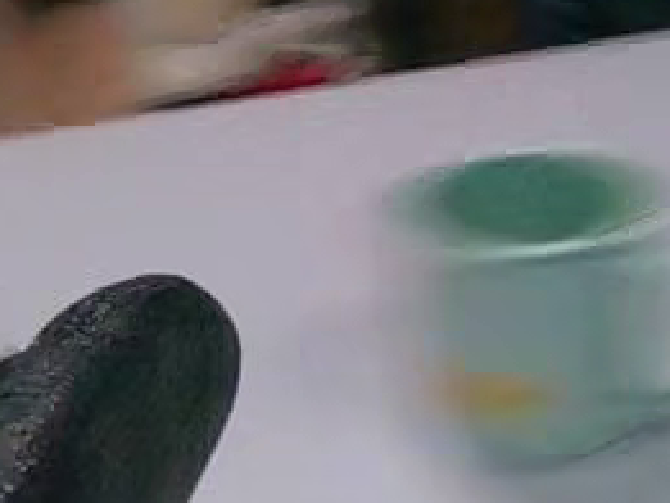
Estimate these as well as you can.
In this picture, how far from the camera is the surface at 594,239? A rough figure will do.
278 mm.
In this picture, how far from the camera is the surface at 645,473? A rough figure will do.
311 mm.
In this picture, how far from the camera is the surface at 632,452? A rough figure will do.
320 mm.
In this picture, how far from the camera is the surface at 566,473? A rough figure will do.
317 mm.
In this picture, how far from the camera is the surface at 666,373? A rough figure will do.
324 mm.
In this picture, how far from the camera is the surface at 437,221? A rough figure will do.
331 mm.
